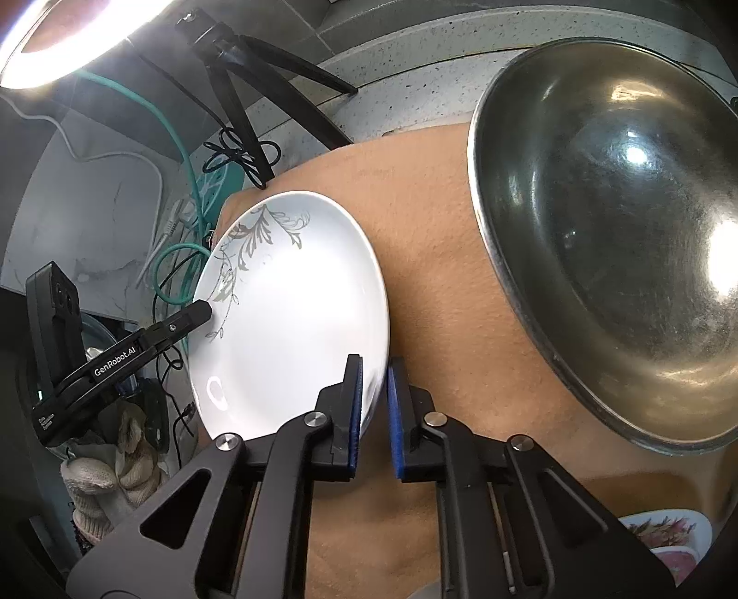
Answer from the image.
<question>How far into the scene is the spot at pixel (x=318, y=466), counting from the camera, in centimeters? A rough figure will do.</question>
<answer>6 cm, roughly.</answer>
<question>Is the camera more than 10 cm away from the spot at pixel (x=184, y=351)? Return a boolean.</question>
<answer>True</answer>
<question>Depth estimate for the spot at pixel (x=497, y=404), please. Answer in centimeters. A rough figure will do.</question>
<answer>Approximately 11 cm.</answer>
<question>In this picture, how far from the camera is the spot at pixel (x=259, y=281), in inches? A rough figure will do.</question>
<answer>Approximately 8 in.</answer>
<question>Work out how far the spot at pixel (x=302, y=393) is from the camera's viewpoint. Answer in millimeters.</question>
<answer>About 154 mm.</answer>
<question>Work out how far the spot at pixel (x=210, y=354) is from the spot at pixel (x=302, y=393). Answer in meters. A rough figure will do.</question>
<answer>About 0.09 m apart.</answer>
